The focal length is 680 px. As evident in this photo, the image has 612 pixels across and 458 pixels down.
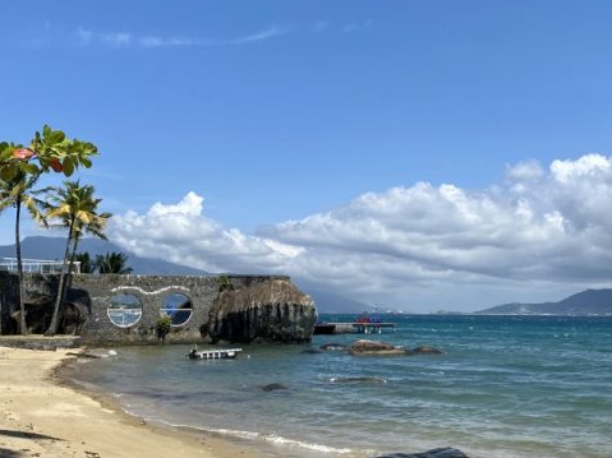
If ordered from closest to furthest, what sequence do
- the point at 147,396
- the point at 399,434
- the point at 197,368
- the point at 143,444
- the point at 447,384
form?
the point at 143,444 < the point at 399,434 < the point at 147,396 < the point at 447,384 < the point at 197,368

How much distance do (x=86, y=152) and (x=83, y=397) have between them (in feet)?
51.2

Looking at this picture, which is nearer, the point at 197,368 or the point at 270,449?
the point at 270,449

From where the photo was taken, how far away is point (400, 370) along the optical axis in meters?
34.1

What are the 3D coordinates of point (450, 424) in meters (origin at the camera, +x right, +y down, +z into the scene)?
(3.82, 5.17, 18.11)

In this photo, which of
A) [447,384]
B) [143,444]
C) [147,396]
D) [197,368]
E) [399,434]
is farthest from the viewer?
[197,368]

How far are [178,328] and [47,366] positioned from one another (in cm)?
2158

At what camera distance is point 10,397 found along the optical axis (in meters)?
17.3

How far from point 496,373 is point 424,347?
13.4 metres

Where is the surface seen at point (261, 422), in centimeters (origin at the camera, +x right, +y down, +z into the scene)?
(-116, 502, 1767)

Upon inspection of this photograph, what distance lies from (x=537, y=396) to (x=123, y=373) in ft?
55.0

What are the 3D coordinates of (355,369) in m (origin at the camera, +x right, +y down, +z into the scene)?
(2.52, 7.12, 34.64)

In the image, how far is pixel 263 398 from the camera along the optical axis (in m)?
22.4

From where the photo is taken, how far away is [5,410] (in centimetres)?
1507

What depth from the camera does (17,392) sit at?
731 inches

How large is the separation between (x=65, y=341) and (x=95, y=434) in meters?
26.8

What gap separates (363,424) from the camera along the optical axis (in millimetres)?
17755

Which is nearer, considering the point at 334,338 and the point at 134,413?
the point at 134,413

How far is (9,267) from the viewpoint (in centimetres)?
4188

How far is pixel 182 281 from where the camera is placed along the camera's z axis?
4971 cm

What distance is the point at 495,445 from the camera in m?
15.3

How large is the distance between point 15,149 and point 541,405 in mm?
21012

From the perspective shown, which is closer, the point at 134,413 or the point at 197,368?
the point at 134,413
